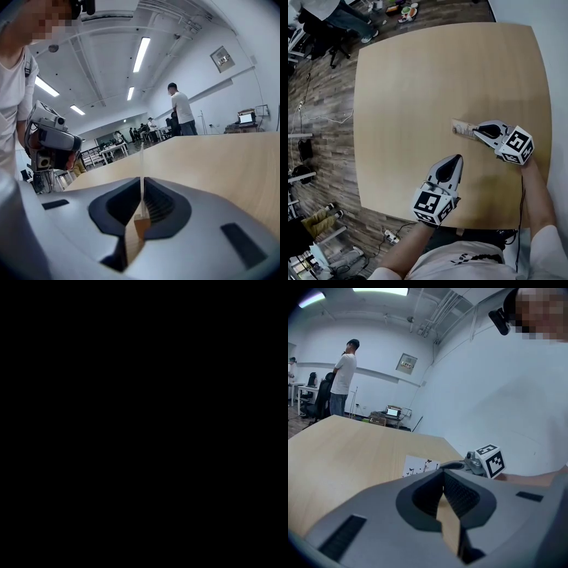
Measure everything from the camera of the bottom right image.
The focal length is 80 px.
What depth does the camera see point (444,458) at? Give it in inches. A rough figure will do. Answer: Roughly 20 inches from the viewpoint.
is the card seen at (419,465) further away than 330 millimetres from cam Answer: nope
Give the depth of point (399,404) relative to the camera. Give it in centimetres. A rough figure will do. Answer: Roughly 249 centimetres from the viewpoint.
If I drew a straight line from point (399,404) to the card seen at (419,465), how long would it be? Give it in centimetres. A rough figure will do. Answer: Best guess: 257 centimetres.
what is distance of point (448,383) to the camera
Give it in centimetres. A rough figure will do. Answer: 106 centimetres or so.
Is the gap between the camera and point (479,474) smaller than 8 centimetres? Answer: nope
